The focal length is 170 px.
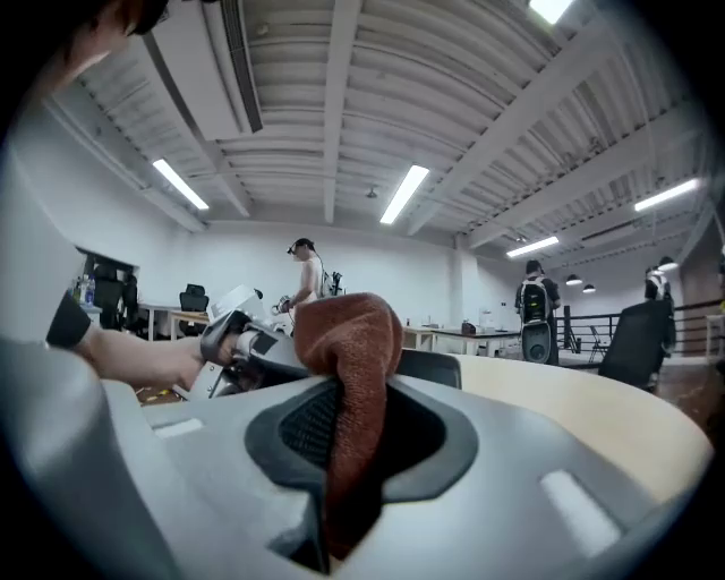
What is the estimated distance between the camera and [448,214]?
3.140 m

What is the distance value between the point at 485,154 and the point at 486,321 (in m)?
3.385

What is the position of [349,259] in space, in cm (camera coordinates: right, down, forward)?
(-30.1, -60.9, 338.6)

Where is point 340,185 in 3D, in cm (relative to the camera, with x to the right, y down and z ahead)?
(-40.8, -178.4, 261.7)

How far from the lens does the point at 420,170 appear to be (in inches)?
59.12

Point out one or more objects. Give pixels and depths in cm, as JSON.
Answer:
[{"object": "brown cloth", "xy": [357, 333], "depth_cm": 9.8}]

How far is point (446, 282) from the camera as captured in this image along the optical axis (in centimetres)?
371.9

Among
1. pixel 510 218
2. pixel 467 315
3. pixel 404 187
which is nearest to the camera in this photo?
pixel 404 187

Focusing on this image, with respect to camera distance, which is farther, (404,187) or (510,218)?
(510,218)

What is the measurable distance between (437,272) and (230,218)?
479.4 cm

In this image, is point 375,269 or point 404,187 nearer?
point 404,187

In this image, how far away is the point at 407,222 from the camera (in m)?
3.551

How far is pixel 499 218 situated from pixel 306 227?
3.932m

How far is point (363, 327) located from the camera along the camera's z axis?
0.099m

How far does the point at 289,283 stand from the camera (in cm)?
315.6

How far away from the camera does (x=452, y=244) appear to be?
3.862m

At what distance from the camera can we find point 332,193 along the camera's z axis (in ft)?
8.193

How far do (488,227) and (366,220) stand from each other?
2661 millimetres
